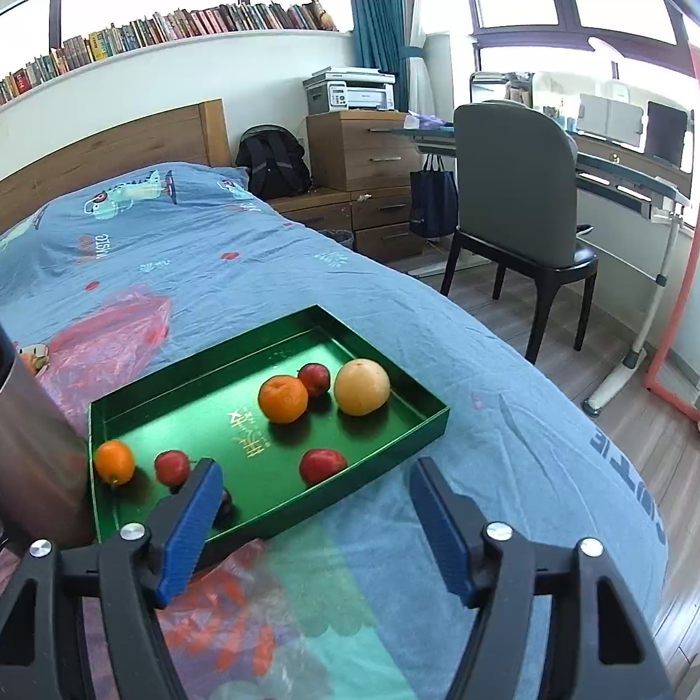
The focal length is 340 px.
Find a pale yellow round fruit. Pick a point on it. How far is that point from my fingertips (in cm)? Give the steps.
Where the fingertips would meet: pixel (318, 468), depth ≈ 12.9 cm
Pale yellow round fruit: pixel (360, 390), depth ≈ 29.2 cm
Ahead = object depth − fingertip depth = 29.2 − 12.9 = 16.3 cm
Right of the fingertips ≈ 3.8 cm
Down from the fingertips ≈ -2.2 cm
Straight-line distance = √(ahead² + right² + down²) = √(16.3² + 3.8² + (-2.2)²) = 16.9 cm
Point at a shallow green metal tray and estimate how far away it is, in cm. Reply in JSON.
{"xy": [197, 405], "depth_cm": 34.5}
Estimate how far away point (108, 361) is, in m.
0.395
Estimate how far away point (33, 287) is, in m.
0.773
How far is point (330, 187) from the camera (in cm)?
157.8
